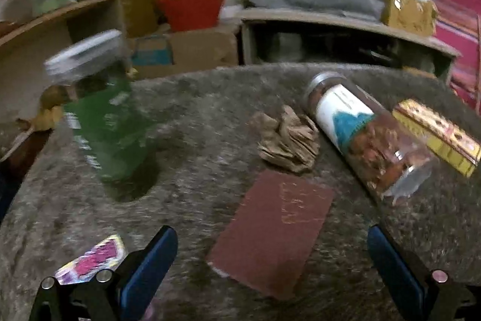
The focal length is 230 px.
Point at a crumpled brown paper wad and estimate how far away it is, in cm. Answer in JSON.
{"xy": [289, 142], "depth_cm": 17.8}
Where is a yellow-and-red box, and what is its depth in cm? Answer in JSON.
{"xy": [439, 137], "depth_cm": 20.3}
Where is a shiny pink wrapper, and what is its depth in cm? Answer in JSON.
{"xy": [92, 260], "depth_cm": 11.6}
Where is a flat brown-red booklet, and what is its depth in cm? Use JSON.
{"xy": [272, 235], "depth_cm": 13.9}
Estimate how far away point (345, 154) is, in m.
0.188
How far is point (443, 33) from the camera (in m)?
0.823
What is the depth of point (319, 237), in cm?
14.8
